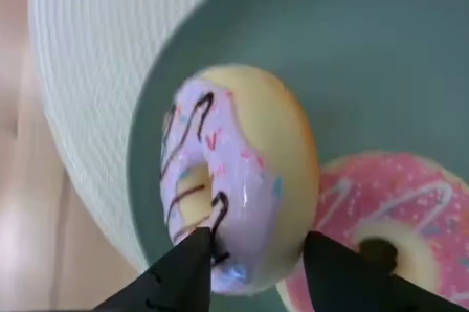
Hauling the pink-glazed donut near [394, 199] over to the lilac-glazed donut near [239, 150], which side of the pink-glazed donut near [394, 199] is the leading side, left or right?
left

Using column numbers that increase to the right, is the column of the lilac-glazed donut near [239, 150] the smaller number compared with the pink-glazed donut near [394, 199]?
yes

